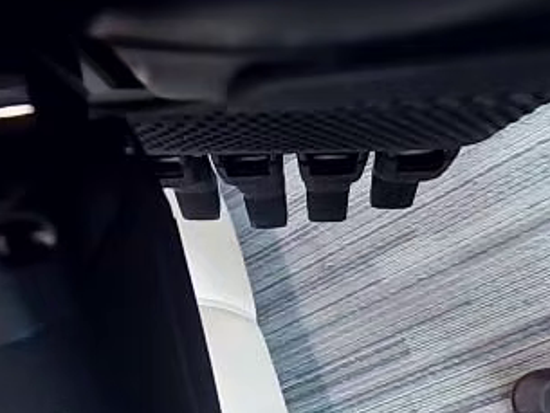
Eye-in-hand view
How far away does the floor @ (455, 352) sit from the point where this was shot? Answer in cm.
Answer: around 64.6 centimeters
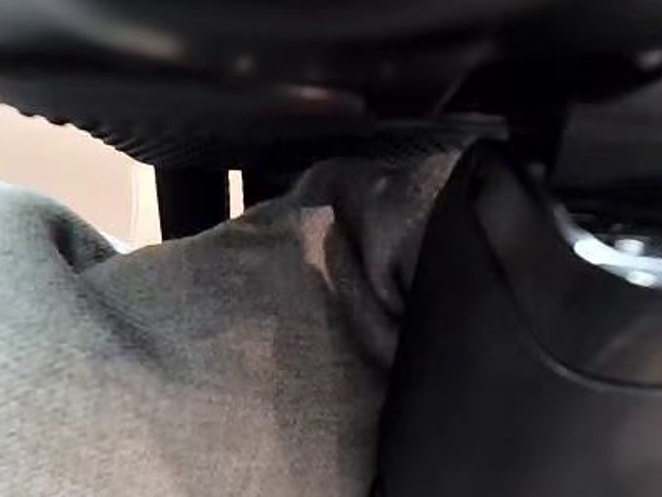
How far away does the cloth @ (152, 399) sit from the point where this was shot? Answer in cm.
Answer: around 6.1 centimeters
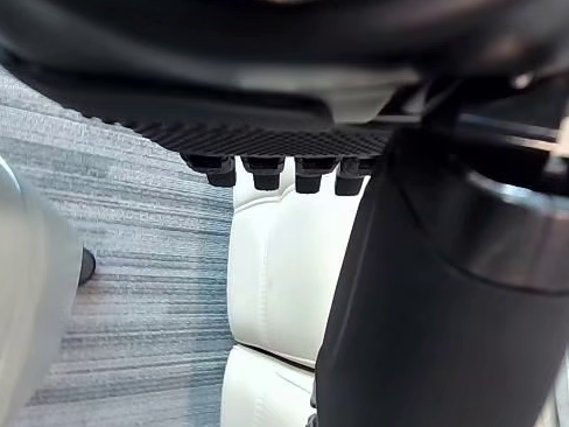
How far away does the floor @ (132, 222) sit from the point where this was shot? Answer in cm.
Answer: around 63.1 centimeters
